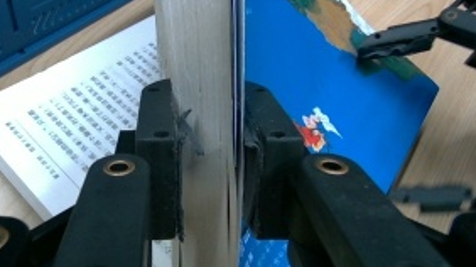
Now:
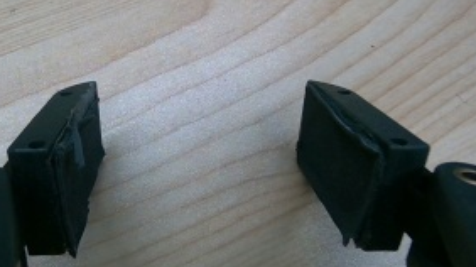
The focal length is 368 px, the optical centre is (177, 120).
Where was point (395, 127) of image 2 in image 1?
on the gripper
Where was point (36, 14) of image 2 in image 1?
out of view
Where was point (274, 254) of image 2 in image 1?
out of view
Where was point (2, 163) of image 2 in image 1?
on the gripper
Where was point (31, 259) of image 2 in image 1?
on the gripper
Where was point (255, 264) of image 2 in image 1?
out of view
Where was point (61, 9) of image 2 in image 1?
out of view
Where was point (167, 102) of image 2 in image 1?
out of view
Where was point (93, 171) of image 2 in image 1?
on the gripper
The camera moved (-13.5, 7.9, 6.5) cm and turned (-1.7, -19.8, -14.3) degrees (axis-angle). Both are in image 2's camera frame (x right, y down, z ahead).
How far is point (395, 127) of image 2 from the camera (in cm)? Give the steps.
Match in image 1: it moves with the camera, so can't triangulate
Estimated depth ≈ 7.3 cm
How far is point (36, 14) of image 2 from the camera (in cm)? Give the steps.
Match in image 1: out of view, so can't triangulate
Estimated depth ≈ 12.9 cm
